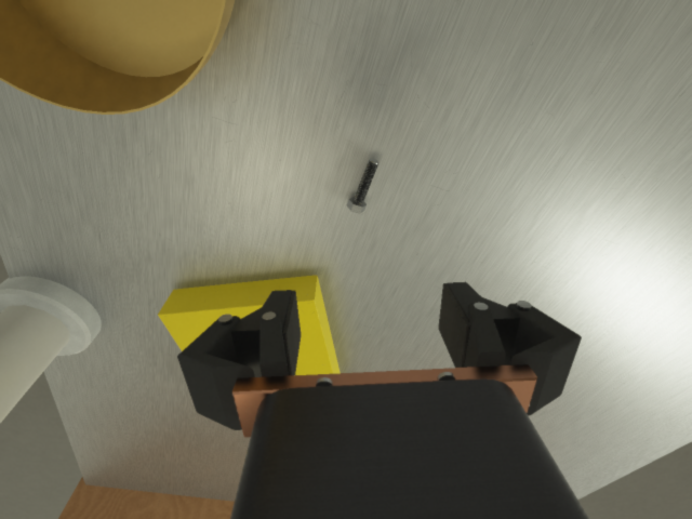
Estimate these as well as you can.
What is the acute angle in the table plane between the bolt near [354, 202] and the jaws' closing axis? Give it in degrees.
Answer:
Roughly 70°.
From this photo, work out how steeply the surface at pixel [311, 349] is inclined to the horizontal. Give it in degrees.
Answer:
Roughly 0°.
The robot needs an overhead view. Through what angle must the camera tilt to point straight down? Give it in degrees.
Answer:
Roughly 36°.
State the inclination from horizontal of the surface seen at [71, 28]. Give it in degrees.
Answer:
Roughly 0°.
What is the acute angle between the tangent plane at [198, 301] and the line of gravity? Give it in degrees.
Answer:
Roughly 0°.
